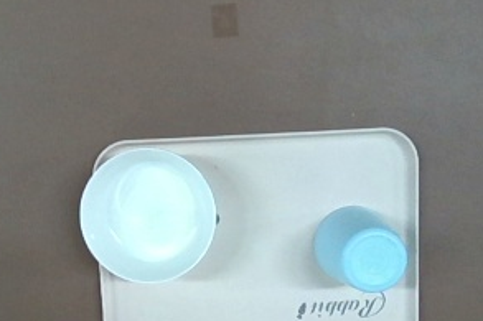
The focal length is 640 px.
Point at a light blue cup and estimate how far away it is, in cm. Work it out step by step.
Position in the image: (360, 252)
Edges: (334, 277), (386, 225)
Size in pixels = √((386 − 334)² + (277 − 225)²) = 74 px
Actual size ≈ 6.1 cm
Depth = focal length × actual size / size in pixels = 640 × 6.1 / 74 = 52.8 cm
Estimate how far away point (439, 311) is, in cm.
62.5
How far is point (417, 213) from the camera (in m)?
0.61
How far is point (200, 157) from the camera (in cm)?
60.3
